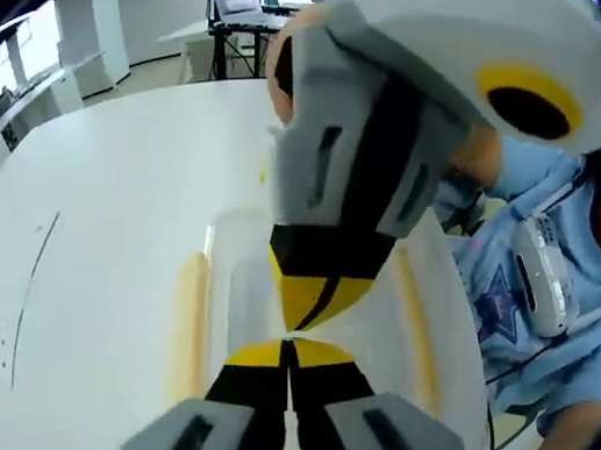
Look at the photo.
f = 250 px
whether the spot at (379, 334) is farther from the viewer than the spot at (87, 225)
No

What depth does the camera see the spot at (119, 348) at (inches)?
6.4

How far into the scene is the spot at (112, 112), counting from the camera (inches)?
17.5

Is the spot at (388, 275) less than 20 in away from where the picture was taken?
Yes

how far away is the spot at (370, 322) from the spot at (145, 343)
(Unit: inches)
8.3

